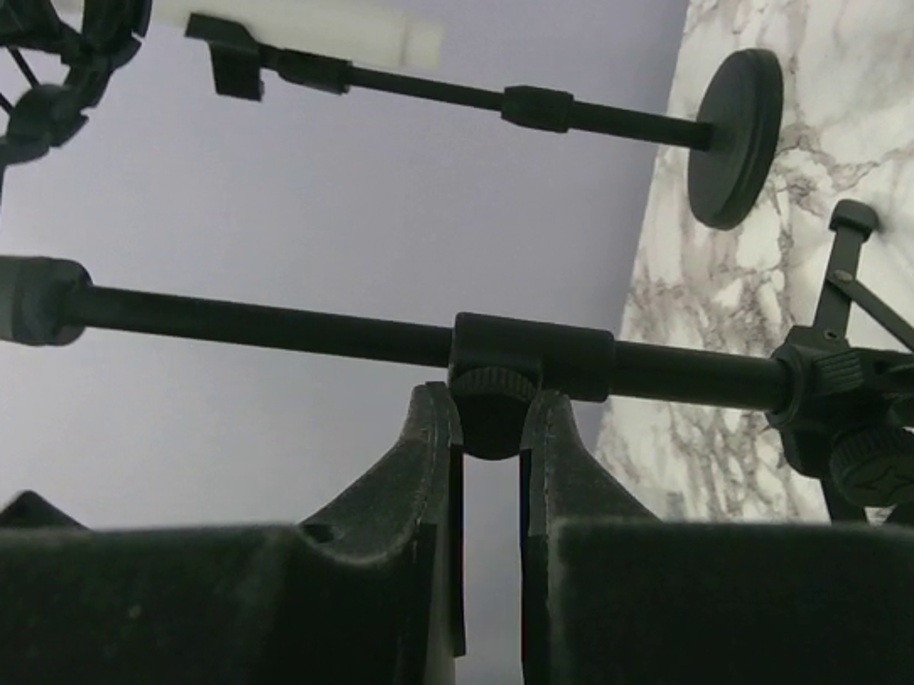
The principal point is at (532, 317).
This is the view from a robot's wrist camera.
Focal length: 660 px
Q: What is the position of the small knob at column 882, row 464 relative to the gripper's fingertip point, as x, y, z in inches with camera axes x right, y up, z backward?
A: (3.4, -0.6, -0.1)
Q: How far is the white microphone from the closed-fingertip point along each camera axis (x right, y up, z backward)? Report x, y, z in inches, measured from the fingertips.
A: (-4.6, 6.7, -7.1)
